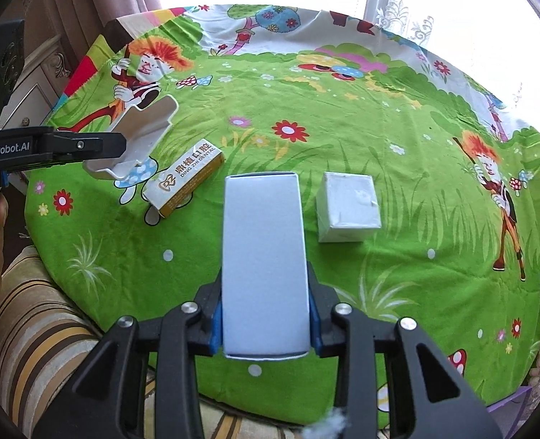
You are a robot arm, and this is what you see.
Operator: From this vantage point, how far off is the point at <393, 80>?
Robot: About 0.289 m
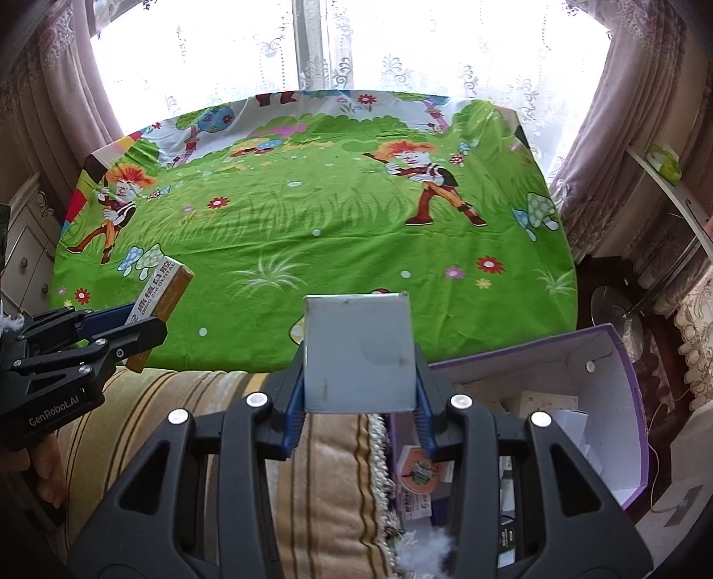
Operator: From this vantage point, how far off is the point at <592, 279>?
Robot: About 1.028 m
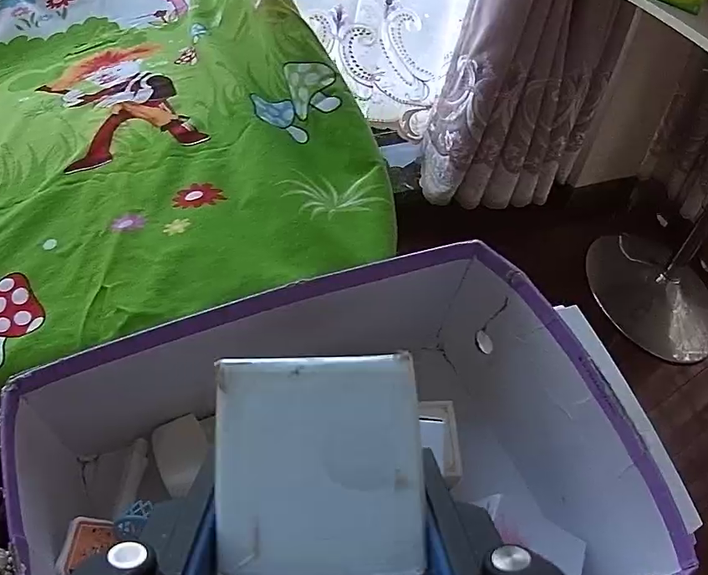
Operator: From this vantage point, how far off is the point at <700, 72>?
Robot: About 1.097 m
